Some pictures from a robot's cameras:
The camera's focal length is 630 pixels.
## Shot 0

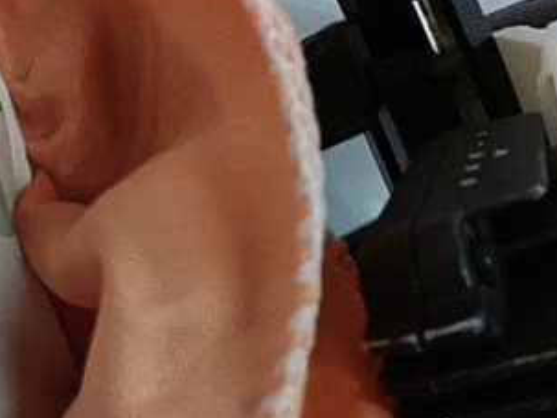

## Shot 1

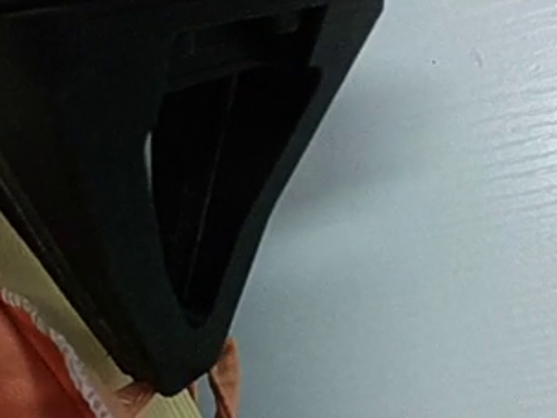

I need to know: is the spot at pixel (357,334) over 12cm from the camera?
Yes.
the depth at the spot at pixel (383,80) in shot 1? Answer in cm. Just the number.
19.1
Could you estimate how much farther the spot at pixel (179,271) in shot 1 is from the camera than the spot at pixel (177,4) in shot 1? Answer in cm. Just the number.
4.6
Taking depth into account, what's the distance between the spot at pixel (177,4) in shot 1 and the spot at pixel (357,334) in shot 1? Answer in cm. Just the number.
14.7
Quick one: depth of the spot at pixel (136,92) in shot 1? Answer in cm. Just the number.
6.4
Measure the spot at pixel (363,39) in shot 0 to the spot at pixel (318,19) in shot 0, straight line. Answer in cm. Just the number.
11.6
